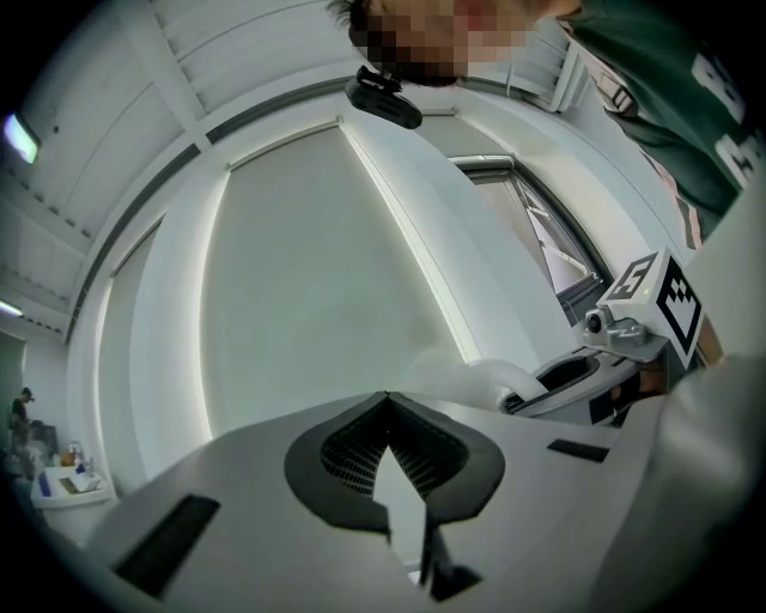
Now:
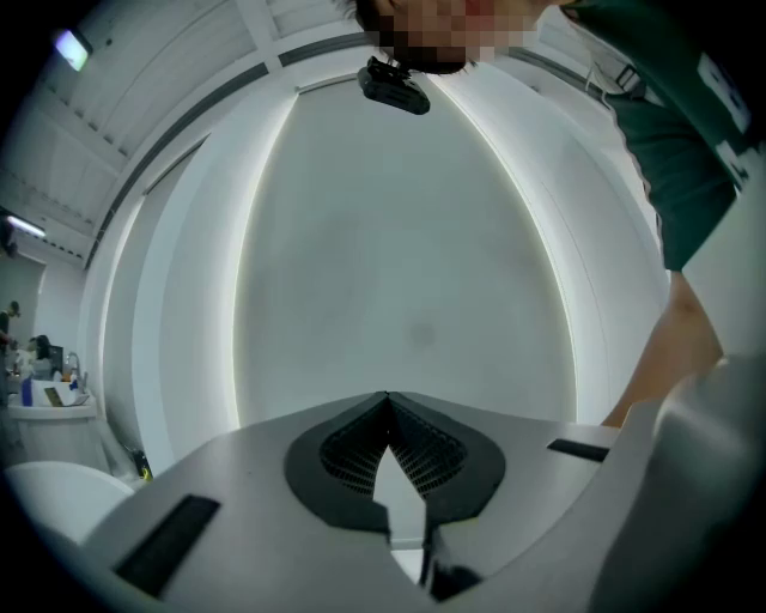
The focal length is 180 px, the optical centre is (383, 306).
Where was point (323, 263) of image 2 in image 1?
[262, 380]
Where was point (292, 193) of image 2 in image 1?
[230, 310]
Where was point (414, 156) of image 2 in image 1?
[322, 257]
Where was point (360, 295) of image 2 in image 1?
[291, 406]
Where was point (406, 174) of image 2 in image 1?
[314, 282]
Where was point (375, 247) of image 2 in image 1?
[295, 364]
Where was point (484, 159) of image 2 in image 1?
[388, 242]
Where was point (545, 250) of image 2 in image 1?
[451, 333]
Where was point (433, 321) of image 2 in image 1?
hidden
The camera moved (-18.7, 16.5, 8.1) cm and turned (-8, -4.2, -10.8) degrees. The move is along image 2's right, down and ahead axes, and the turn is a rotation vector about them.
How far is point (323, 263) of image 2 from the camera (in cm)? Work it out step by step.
Match in image 1: (262, 380)
Lens distortion: too large to triangulate
Depth ≈ 36.2 cm
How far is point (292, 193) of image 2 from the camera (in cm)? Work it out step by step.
Match in image 1: (230, 310)
Lens distortion: too large to triangulate
Depth ≈ 41.0 cm
